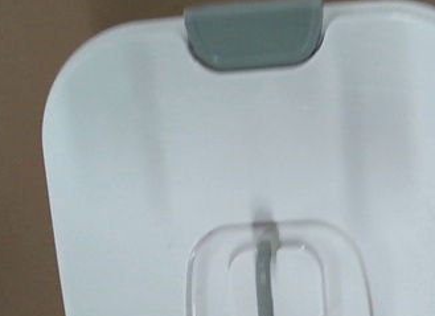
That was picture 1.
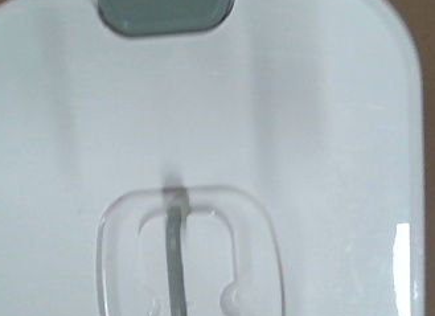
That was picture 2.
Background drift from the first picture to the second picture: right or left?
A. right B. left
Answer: B
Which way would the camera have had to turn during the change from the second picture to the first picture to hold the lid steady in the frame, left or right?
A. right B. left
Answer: A
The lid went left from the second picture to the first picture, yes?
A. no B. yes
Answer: A
